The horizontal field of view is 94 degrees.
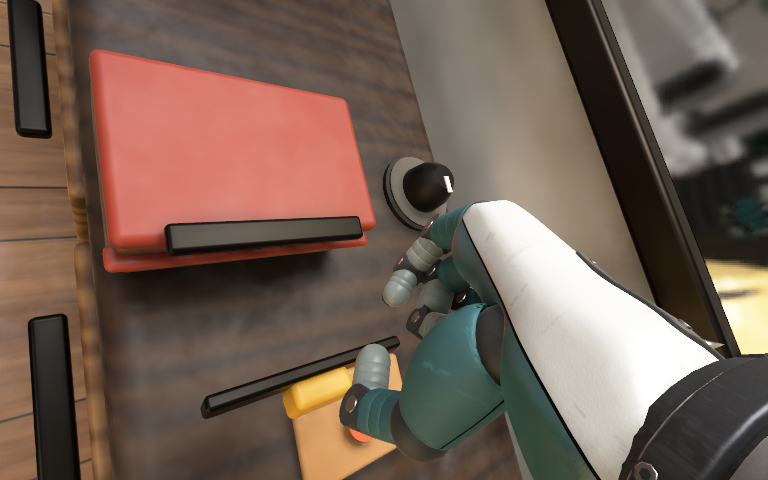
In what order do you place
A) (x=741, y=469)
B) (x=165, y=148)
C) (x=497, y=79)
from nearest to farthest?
1. (x=741, y=469)
2. (x=165, y=148)
3. (x=497, y=79)

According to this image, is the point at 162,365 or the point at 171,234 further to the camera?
the point at 162,365

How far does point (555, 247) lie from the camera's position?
0.339 ft

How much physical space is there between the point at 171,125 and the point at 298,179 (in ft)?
0.340

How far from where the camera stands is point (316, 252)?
0.425 m

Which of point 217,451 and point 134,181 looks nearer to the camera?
point 134,181

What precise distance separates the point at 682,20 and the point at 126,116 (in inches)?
24.65

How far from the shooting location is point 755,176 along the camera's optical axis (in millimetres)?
417

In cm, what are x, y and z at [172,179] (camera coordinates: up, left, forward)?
(4.4, 15.3, 26.1)

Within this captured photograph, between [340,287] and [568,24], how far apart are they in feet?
1.749

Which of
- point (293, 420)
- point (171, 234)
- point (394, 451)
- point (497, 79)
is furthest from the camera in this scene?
point (497, 79)

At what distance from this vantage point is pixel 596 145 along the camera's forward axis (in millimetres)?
586

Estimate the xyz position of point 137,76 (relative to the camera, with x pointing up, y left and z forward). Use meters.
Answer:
(0.121, 0.183, 0.266)

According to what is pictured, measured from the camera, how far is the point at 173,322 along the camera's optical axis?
0.320 m

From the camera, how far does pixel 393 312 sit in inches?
18.42

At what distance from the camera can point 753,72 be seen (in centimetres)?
41.2

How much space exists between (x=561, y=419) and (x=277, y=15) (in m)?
0.573

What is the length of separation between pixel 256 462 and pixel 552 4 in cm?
73.8

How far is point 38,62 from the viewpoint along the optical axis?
0.417 m

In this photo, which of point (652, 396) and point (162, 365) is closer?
point (652, 396)

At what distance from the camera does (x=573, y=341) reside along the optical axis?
7.3 cm

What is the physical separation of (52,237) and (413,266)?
1067mm

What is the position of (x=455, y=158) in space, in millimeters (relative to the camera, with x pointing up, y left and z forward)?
(184, -161, 810)
